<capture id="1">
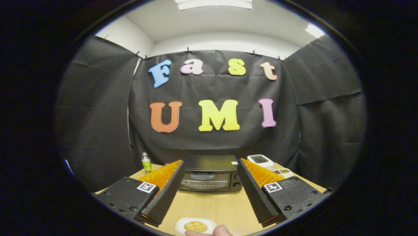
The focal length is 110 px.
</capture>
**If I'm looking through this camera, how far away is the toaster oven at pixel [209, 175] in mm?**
around 403 mm

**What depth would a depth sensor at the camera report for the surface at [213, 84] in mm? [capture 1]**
around 962 mm

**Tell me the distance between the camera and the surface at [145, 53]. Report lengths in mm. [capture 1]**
around 1009 mm

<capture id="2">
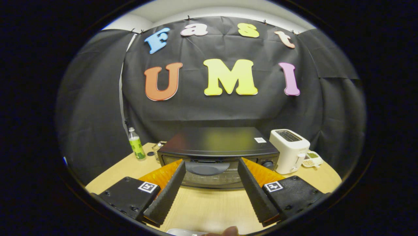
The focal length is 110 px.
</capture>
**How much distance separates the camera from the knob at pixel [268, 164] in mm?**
around 218 mm

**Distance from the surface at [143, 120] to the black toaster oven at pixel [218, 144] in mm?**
around 645 mm

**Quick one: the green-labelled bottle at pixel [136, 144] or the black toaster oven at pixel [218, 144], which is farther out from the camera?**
the green-labelled bottle

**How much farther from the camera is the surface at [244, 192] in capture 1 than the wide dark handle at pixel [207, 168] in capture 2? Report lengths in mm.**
220 mm

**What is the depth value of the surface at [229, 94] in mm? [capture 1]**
around 952 mm

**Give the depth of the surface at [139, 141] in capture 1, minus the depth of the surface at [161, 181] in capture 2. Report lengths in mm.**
754 mm

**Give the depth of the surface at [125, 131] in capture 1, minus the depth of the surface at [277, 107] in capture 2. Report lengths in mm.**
136 mm

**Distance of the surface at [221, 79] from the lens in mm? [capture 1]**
around 974 mm

